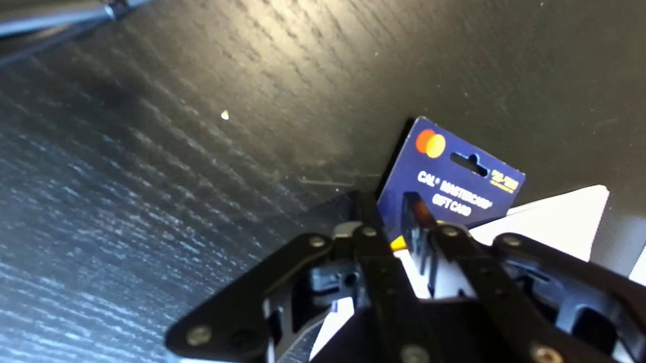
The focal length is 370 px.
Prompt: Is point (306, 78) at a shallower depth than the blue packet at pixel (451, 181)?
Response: yes

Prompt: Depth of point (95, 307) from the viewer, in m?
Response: 0.134 m

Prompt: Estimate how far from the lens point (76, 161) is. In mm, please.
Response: 119 mm

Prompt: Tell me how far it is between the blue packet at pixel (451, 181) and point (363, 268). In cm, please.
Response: 10.9 cm

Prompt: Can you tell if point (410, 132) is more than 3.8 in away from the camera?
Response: yes

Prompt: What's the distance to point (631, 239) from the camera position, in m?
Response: 0.316 m

